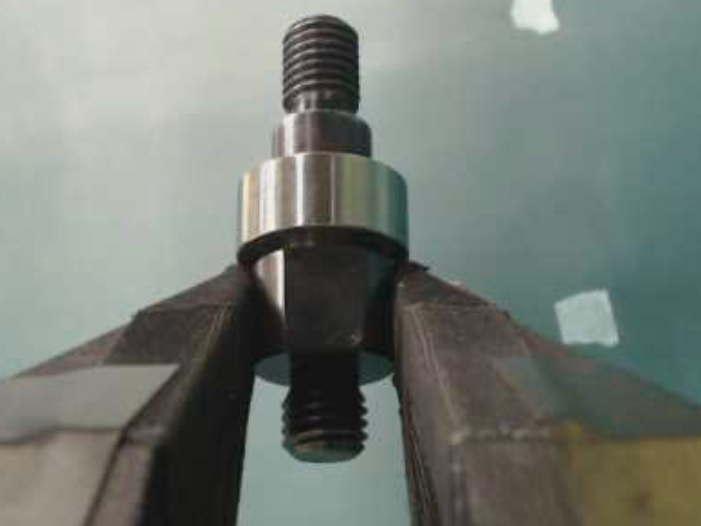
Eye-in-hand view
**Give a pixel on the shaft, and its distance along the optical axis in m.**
column 321, row 263, 0.147 m

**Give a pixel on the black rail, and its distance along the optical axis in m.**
I'd need a view that shows the black rail, and this one doesn't.

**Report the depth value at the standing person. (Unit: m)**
I don't see the standing person anywhere in the frame.

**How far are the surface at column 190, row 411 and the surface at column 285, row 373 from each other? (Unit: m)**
Approx. 0.047 m.

